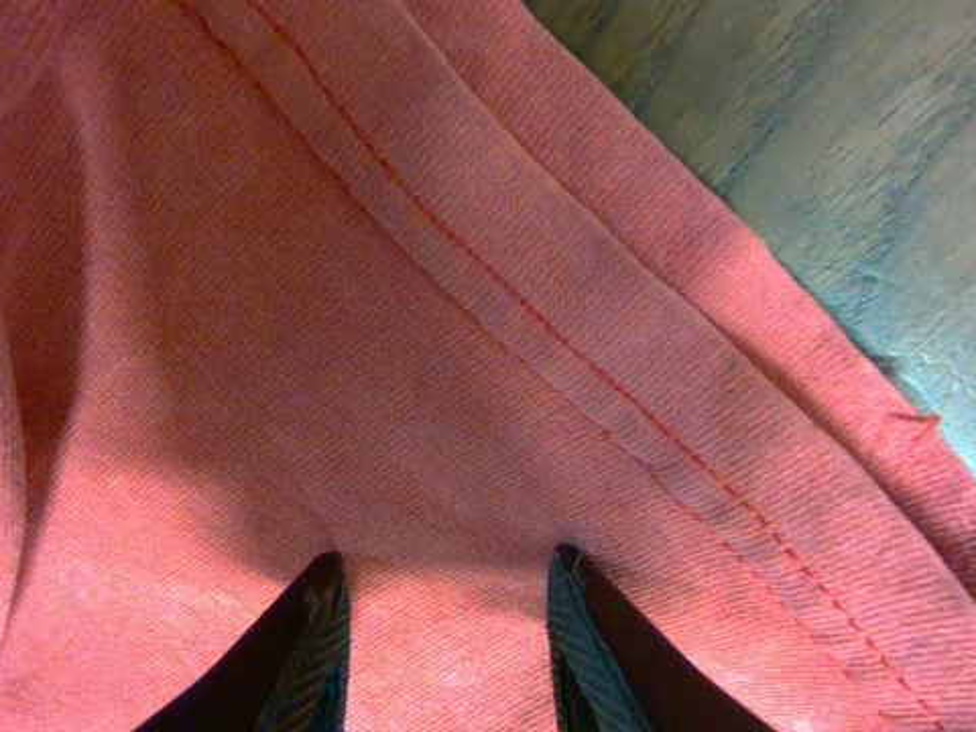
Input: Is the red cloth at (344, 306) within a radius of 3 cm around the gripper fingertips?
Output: No.
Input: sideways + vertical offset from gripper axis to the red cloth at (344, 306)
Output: Left: 1.3 cm; up: 4.3 cm.
